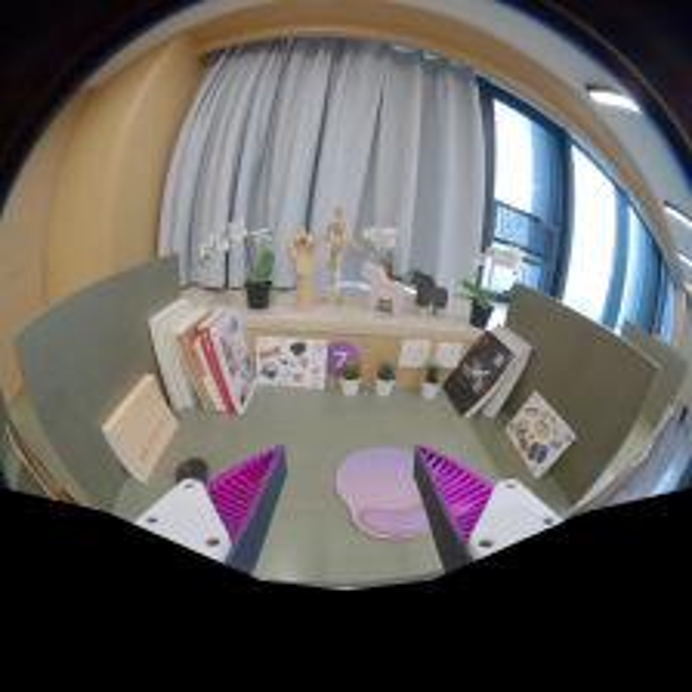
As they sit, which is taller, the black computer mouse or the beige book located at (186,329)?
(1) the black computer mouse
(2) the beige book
2
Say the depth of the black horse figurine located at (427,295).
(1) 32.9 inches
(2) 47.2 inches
1
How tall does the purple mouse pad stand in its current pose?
0.7 inches
